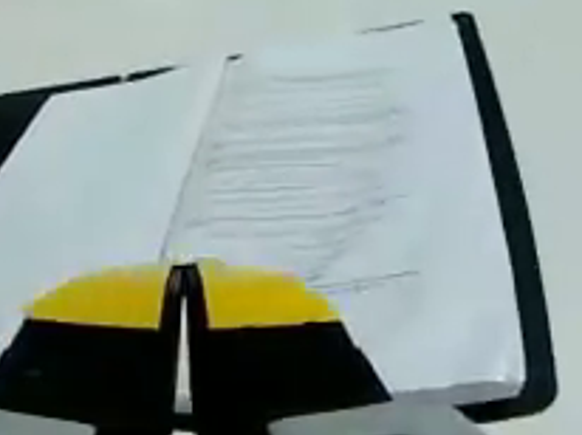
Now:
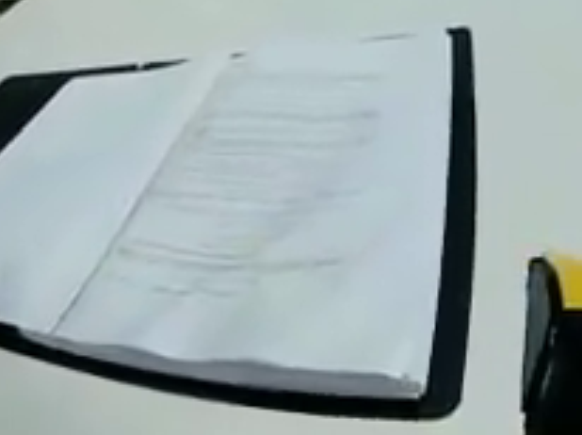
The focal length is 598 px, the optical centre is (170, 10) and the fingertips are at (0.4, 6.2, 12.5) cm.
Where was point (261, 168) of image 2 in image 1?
[296, 180]
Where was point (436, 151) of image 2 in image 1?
[473, 143]
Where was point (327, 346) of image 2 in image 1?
[430, 362]
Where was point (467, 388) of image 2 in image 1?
[561, 377]
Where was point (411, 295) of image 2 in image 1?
[492, 296]
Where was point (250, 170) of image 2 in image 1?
[284, 185]
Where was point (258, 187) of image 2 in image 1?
[299, 202]
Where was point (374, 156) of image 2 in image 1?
[412, 156]
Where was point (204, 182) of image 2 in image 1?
[237, 202]
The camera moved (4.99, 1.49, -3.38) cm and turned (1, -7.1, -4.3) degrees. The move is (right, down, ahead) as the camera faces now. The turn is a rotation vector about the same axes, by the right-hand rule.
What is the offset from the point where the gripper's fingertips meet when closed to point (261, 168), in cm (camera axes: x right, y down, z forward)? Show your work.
In image 1: (296, 180)
Lens distortion: small
Corrected for the turn = (296, 180) rotated by (-1, 7.1, 4.3) degrees = (362, 209)
Parallax in x = 362 − 261 = 101 px
Pixels from centre = 362 − 170 = 192 px
Depth = (focal length × move right − pixels from centre × move ahead) ÷ parallax = (598 × 4.99 − 192 × (-3.38)) ÷ 101 = (2984.02 − (-648.96)) ÷ 101 = 3632.98 ÷ 101 = 36.0 cm
Right of the camera ≈ 5.6 cm
Down from the camera ≈ 9.8 cm
Offset = (right, down, depth) − fingertips = (5.6, 9.8, 36.0) − (0.4, 6.2, 12.5) = (5.2, 3.6, 23.5) cm
Between the fingers? no
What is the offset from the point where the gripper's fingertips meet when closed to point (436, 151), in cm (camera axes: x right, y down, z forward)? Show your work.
In image 1: (473, 143)
Lens distortion: too large to triangulate
Estimated depth ≈ 30.9 cm
Right of the camera ≈ 15.1 cm
Down from the camera ≈ 8.0 cm
Offset = (right, down, depth) − fingertips = (15.1, 8.0, 30.9) − (0.4, 6.2, 12.5) = (14.7, 1.8, 18.4) cm
Between the fingers? no
